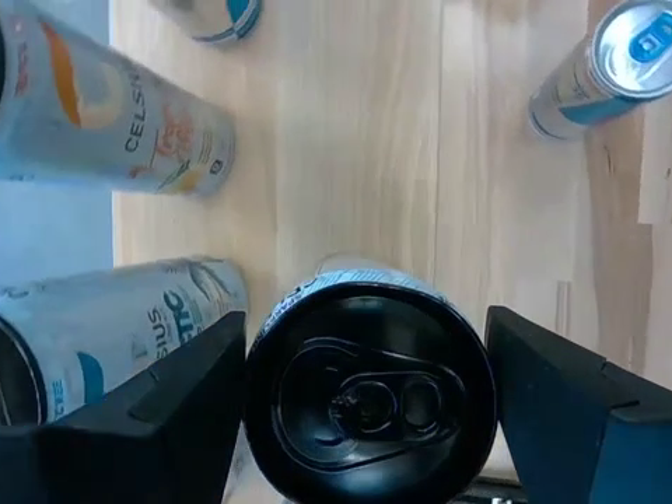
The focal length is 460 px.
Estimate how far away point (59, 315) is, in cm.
13.1
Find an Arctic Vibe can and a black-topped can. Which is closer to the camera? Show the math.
Arctic Vibe can: pixel (4, 356), depth ≈ 11.9 cm
Black-topped can: pixel (368, 417), depth ≈ 9.1 cm
Depths: 9.1 < 11.9
Closer to the camera: black-topped can
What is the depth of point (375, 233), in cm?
24.9
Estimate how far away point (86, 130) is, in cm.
14.2
